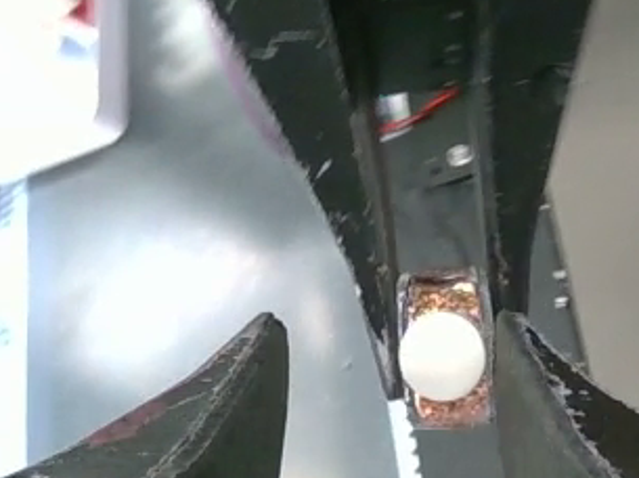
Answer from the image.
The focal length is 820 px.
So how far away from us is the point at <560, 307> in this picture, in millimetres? 485mm, roughly.
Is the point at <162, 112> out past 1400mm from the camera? No
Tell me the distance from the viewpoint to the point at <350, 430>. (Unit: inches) 21.3in, roughly.
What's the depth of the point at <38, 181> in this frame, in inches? Roughly 30.5in.
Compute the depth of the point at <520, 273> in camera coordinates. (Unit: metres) It's 0.176m away.
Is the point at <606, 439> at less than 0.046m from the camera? No
